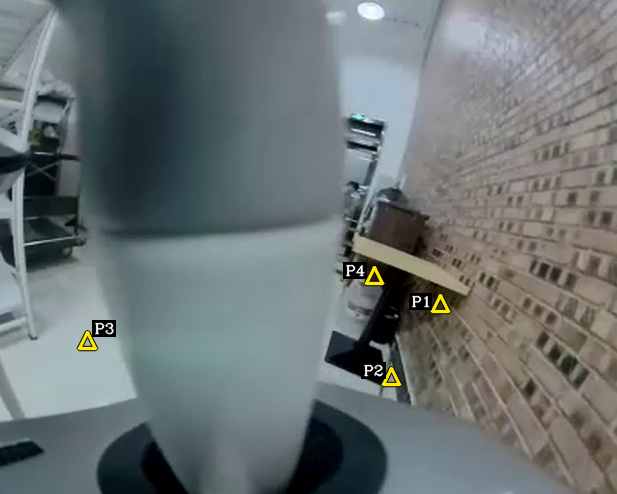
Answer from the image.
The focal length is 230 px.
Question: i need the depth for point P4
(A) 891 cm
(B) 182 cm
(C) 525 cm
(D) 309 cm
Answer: B

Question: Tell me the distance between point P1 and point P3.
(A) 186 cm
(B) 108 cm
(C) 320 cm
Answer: A

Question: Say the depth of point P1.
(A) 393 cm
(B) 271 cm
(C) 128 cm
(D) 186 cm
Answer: C

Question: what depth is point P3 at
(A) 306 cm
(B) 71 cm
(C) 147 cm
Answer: B

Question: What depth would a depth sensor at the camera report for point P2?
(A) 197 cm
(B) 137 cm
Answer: B

